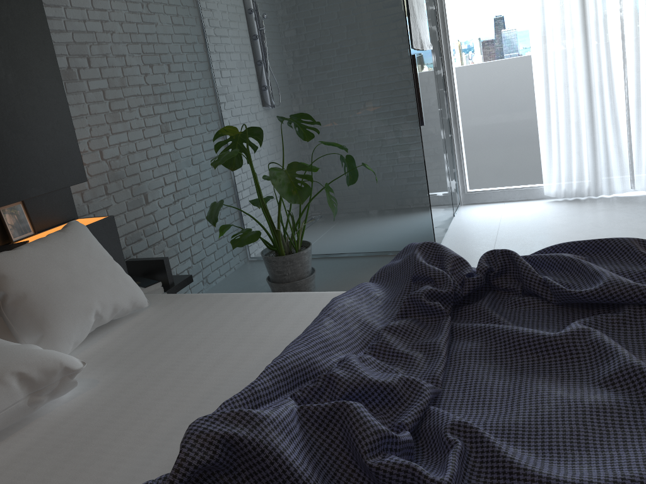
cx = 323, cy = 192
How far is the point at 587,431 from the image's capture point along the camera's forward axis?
97cm

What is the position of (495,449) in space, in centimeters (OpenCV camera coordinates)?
(29, 43, 94)

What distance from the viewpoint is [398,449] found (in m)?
0.98

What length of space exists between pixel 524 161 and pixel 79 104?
10.9 ft

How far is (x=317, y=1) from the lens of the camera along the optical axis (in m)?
3.51

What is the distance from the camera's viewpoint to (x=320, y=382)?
1.16 metres

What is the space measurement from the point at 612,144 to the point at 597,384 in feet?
11.6

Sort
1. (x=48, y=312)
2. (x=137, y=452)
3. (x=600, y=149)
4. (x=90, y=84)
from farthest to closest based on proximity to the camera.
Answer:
(x=600, y=149) > (x=90, y=84) > (x=48, y=312) > (x=137, y=452)

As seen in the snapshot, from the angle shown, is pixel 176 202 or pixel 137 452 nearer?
pixel 137 452

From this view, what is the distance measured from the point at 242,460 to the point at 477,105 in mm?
4053

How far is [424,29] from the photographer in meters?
3.83

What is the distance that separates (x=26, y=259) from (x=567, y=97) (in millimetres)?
3719

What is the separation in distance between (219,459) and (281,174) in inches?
76.9

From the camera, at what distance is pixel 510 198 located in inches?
179

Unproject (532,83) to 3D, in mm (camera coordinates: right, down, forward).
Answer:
(1634, -849, 4341)

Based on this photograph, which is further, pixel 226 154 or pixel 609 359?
pixel 226 154

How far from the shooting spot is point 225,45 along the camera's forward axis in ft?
12.5

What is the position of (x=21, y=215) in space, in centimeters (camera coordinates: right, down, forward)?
(-125, 10, 231)

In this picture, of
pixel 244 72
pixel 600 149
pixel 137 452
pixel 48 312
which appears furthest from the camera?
pixel 600 149

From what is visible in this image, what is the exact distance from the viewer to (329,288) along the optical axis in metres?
3.31

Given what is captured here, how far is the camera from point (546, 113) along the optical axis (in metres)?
4.22

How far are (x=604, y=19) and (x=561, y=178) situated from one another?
1.18 metres

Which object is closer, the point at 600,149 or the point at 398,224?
the point at 398,224
